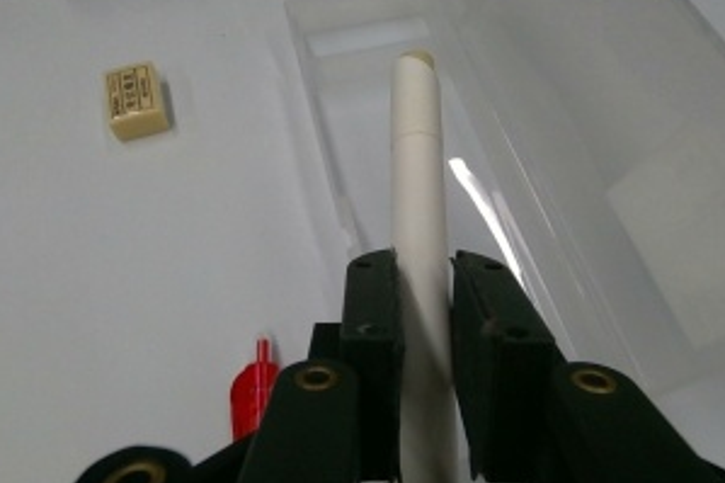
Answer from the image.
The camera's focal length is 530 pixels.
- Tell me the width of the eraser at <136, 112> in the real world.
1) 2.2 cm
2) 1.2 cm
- 1
